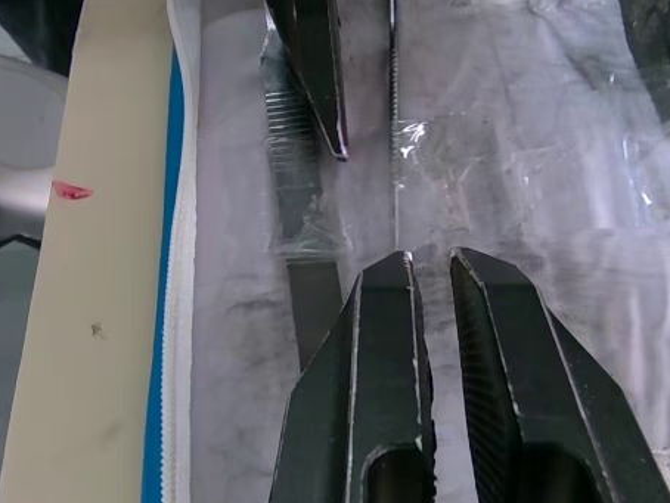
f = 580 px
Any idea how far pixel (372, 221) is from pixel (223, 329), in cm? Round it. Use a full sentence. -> The distance from pixel (372, 221) to pixel (223, 329) is 4 centimetres.
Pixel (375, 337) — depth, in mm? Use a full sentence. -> The depth of pixel (375, 337) is 72 millimetres.
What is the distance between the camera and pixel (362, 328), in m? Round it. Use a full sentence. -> The camera sees pixel (362, 328) at a depth of 0.07 metres.
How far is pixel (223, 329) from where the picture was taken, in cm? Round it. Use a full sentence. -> Looking through the camera, pixel (223, 329) is about 11 centimetres away.
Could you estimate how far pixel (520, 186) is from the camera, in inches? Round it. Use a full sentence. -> From where the picture was taken, pixel (520, 186) is about 5 inches away.
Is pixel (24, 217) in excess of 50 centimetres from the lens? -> no
